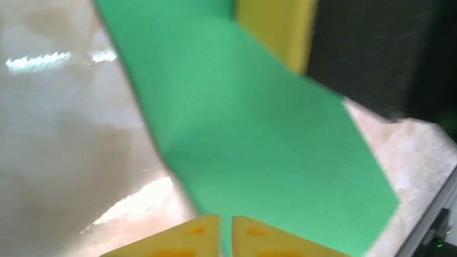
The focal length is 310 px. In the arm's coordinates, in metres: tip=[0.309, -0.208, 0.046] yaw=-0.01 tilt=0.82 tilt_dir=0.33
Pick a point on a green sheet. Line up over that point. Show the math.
Green sheet: at (261, 143)
Going straight down, the gripper lands at: (167, 196)
Error right in the picture ≈ 0.052 m
Error up in the picture ≈ 0.011 m
Picture right, in the arm's axes = (cos(yaw), sin(yaw)) = (cos(-0.01), sin(-0.01)) = (1.000, -0.010)
Picture up, in the arm's axes = (-sin(yaw), cos(yaw)) = (0.010, 1.000)
Move = error right × picture right + error up × picture up = 0.052 × (1.000, -0.010) + 0.011 × (0.010, 1.000) = (0.052, 0.010) m
Target = tip + move = (0.309, -0.208) + (0.052, 0.010) = (0.361, -0.198) m
Length of the move = √(0.052² + 0.010²) = 0.053 m
Lined up to begin with (within 0.02 m)? 0.053 ≥ 0.02, so no
